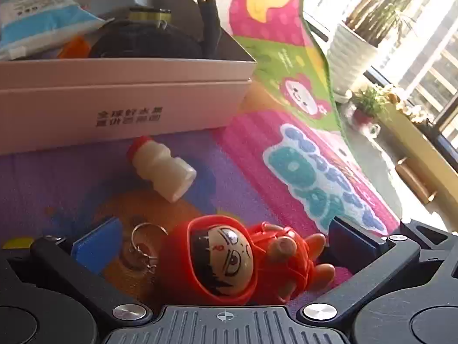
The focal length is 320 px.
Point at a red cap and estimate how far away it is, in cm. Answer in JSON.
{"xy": [137, 144], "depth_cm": 20.7}
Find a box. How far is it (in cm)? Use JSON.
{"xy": [43, 102], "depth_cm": 16.4}
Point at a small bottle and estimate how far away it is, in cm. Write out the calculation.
Location: (171, 175)
Edges: (131, 144), (187, 189)
Apparent size = sqrt((187 - 131)^2 + (189 - 144)^2) = 72 px
Real size ≈ 4.7 cm
Distance from the camera = focal length * real size / apparent size = 320 * 4.7 / 72 = 20.9 cm
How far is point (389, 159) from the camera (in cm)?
164.7
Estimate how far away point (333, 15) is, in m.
2.011
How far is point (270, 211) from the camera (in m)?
0.237
